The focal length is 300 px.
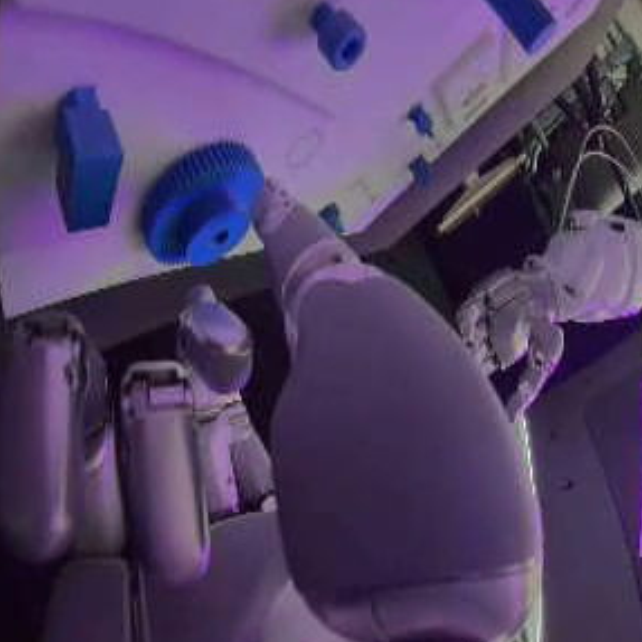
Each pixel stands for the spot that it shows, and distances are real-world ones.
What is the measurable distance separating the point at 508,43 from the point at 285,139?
7.56 inches

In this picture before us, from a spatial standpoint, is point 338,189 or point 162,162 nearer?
point 162,162

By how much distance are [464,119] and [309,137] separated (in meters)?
0.199

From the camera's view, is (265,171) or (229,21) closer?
(229,21)

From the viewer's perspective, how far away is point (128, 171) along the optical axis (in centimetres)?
9.2

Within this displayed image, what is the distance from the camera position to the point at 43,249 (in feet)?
0.278

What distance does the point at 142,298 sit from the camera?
188 mm

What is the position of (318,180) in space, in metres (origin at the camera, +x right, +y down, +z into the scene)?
(-0.001, -0.079, 0.203)

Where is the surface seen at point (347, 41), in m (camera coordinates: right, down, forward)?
(0.009, -0.066, 0.076)

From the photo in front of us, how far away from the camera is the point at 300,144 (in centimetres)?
15.4

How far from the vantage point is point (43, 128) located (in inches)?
2.17

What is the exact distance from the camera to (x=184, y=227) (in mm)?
114

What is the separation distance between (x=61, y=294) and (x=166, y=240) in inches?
2.35

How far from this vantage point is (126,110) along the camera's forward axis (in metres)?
0.073

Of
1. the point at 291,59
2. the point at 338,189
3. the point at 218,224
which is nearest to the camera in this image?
the point at 291,59

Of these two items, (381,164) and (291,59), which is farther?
(381,164)

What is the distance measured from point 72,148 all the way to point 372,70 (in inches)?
5.27

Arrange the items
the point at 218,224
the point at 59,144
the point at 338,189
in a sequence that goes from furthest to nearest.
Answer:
1. the point at 338,189
2. the point at 218,224
3. the point at 59,144

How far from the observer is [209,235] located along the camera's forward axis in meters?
0.119

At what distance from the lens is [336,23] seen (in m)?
0.075

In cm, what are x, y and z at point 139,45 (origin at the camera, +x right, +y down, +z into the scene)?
(-4.7, -6.1, 6.0)
